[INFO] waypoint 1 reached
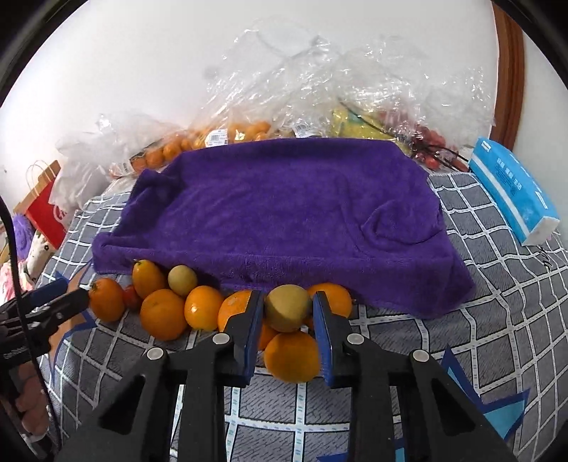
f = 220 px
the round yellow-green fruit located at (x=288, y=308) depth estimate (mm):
114
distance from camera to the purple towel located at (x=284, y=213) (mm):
223
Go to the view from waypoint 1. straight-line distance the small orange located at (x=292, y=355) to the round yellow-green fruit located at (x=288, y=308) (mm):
28
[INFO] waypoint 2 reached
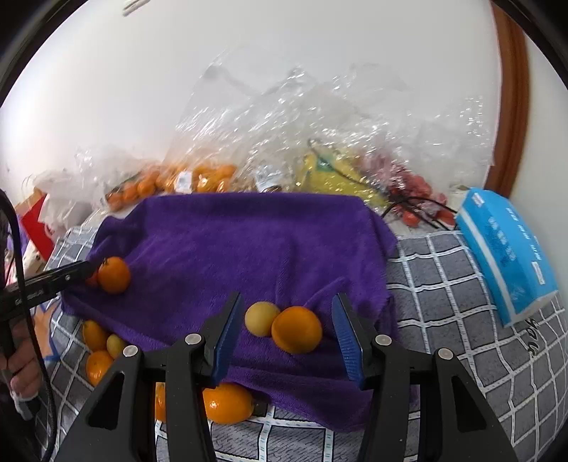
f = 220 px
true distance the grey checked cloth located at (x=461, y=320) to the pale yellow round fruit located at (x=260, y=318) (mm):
178
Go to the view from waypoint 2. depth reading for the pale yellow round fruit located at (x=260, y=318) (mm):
152
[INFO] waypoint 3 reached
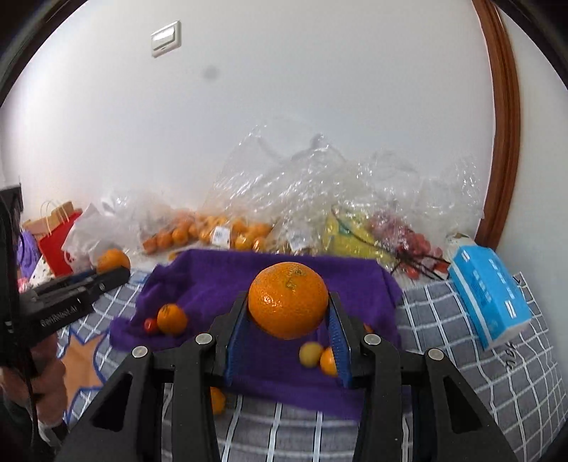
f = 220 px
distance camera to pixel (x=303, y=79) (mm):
335
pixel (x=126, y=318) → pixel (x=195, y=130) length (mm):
399
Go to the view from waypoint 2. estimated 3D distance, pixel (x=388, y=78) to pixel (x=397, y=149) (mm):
91
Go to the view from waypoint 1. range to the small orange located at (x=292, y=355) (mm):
110
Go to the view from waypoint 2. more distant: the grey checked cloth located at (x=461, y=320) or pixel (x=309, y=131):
pixel (x=309, y=131)
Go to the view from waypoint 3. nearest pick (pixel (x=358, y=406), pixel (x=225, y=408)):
pixel (x=358, y=406)
